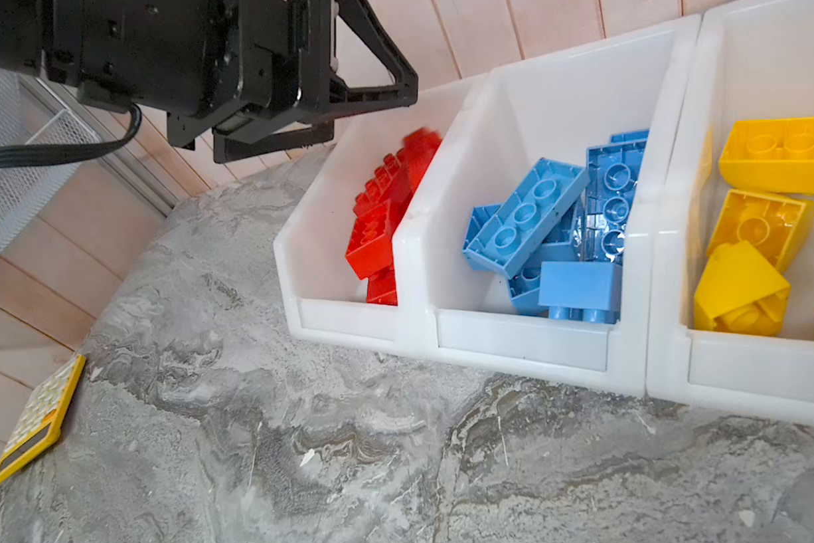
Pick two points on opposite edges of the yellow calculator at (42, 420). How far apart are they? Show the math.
True size ≈ 13.7 cm
Endpoints: (18, 470), (74, 356)
Apparent size = √((74 - 18)² + (470 - 356)²) = 127 px
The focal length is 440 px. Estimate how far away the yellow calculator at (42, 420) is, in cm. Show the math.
Depth = focal length × true size / apparent size = 440 × 13.7 / 127 = 47.5 cm
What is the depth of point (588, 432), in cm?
22.0
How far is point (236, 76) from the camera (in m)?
0.179
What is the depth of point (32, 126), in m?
0.605
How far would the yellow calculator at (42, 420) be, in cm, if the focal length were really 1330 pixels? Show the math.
Depth = focal length × true size / apparent size = 1330 × 13.7 / 127 = 143.5 cm
